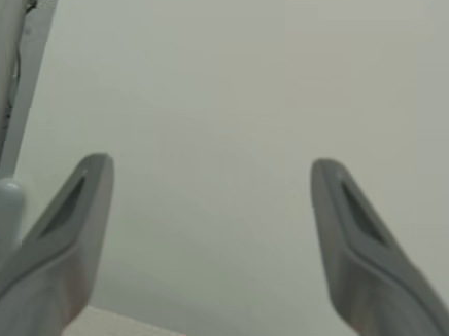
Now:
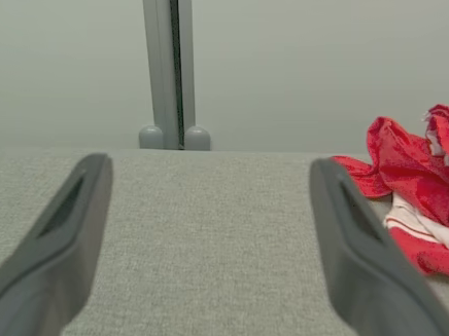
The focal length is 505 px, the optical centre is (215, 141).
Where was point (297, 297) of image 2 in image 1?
out of view
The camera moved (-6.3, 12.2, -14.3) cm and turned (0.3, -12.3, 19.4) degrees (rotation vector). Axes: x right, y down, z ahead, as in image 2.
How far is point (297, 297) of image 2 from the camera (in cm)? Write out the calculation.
Same point in image 1: out of view, so can't triangulate
Depth by eye ~ 29.7 cm
